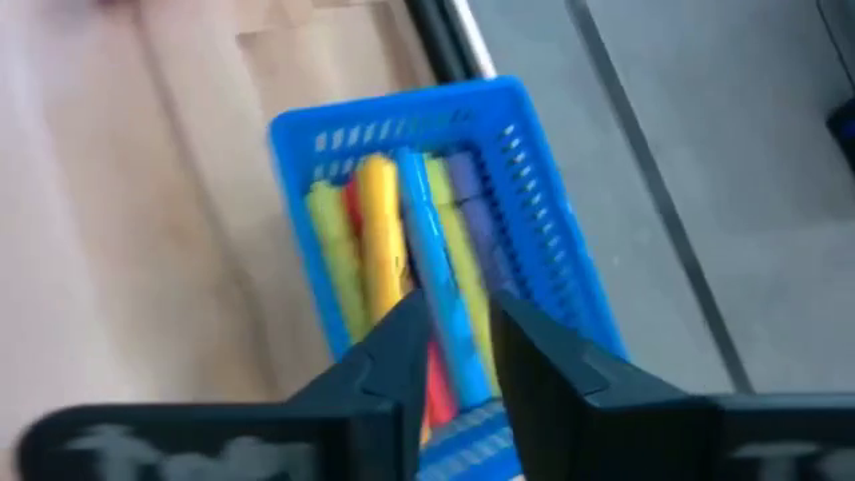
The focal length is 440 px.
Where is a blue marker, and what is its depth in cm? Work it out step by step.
Pixel: (468, 373)
Edges: (401, 150), (476, 405)
Span in the image = √((476 - 401)² + (405 - 150)²) = 266 px
Actual span ≈ 11.9 cm
Distance = focal length × actual span / span in the image = 440 × 11.9 / 266 = 19.7 cm
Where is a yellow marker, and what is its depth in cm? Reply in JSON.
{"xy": [325, 202], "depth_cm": 19.1}
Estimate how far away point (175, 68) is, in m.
0.202
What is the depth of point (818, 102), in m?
1.791
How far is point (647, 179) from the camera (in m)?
1.402
